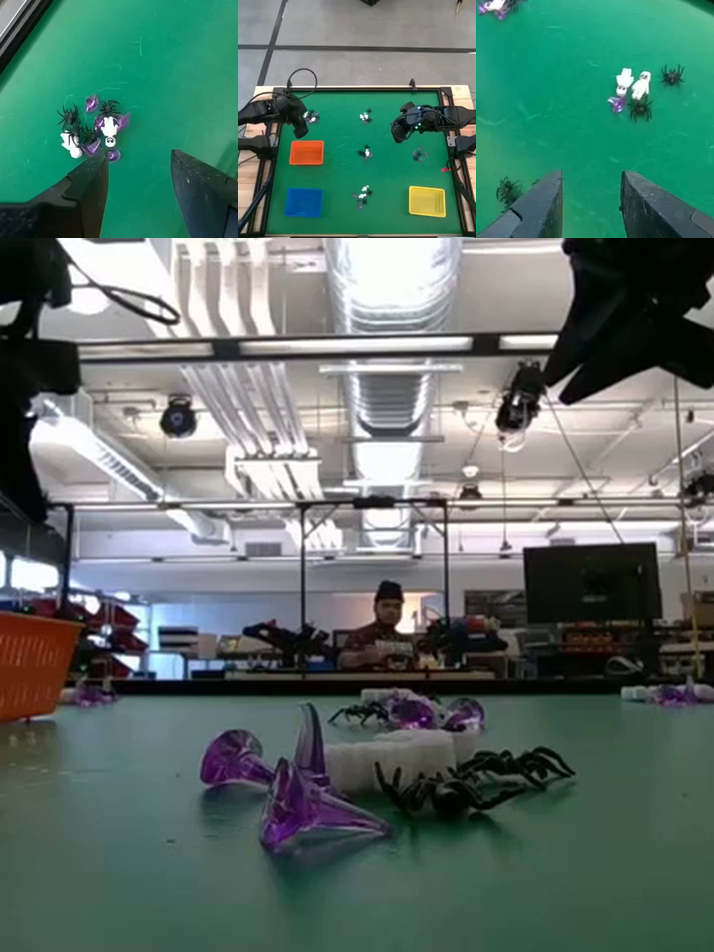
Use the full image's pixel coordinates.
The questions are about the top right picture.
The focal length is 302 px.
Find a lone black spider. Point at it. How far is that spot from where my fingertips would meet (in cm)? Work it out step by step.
Where the fingertips would meet: pixel (598, 188), depth ≈ 10.9 cm
Lone black spider: pixel (507, 191), depth ≈ 35.5 cm
Forward = object depth - fingertip depth = 35.5 - 10.9 = 24.6 cm
Right of the fingertips ≈ -8.3 cm
Down from the fingertips ≈ 4.6 cm
Distance = sqrt(forward^2 + right^2 + down^2) = sqrt(24.6^2 + (-8.3)^2 + 4.6^2) = 26.4 cm
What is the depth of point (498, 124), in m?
0.396
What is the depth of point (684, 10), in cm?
39.3
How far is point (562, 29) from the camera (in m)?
0.433
